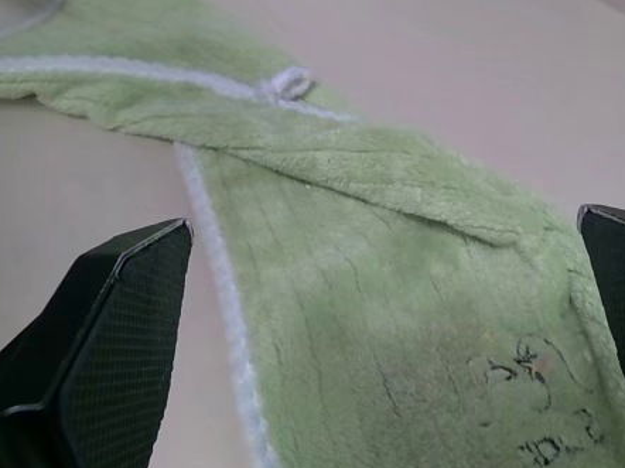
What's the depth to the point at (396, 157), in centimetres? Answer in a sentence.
From the viewpoint of this photo, the point at (396, 157) is 28.2 cm away.

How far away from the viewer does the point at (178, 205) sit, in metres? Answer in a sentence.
Measured from the camera, the point at (178, 205) is 0.255 m away.

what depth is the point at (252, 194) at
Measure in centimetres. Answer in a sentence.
In camera coordinates, the point at (252, 194) has a depth of 26.2 cm.

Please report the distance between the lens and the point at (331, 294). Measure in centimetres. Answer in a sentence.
The camera is separated from the point at (331, 294) by 22.5 cm.

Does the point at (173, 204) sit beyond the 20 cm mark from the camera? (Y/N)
Y

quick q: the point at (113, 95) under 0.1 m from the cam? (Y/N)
N

